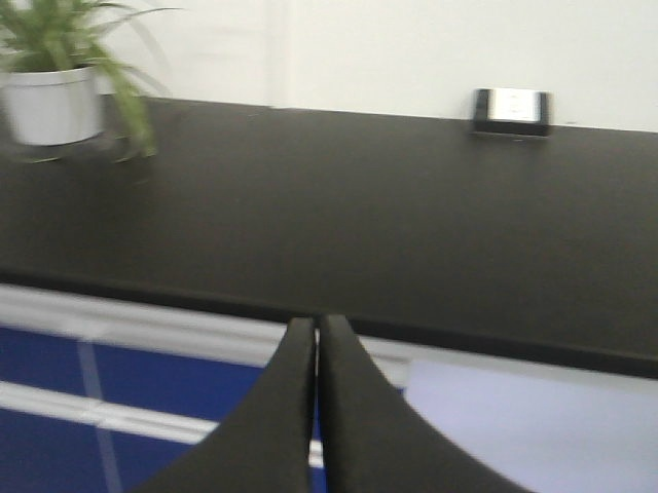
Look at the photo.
At what distance from the camera does the spot at (440, 112) appear?
(A) 44 inches (B) 88 inches (C) 11 inches (D) 22 inches
Answer:
(A)
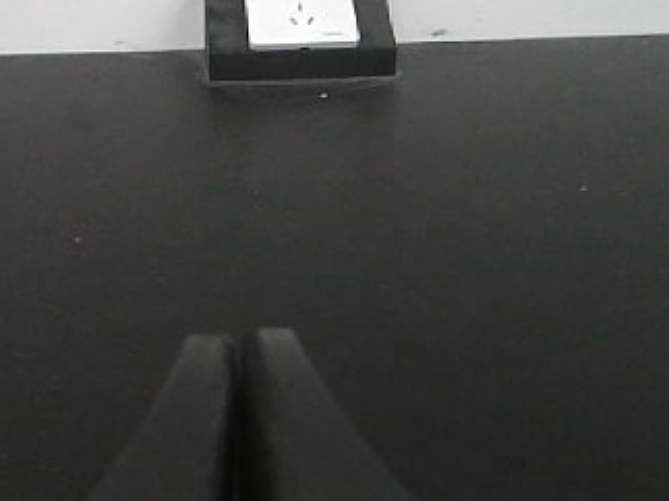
At what distance from the camera does the spot at (665, 185) appear?
(A) 25 inches (B) 45 inches
Answer:
(A)
